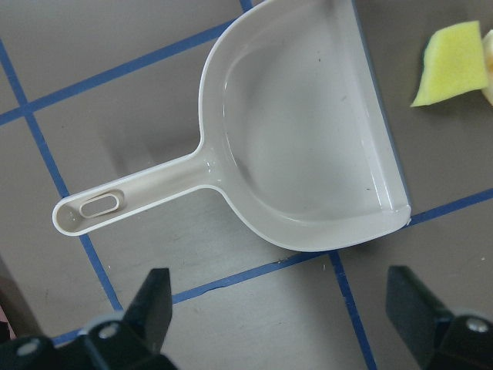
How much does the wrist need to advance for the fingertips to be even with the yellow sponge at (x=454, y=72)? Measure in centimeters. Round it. 18
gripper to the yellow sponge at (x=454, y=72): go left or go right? right
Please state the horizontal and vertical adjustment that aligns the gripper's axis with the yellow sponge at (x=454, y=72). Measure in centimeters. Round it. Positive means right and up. [16, 10]
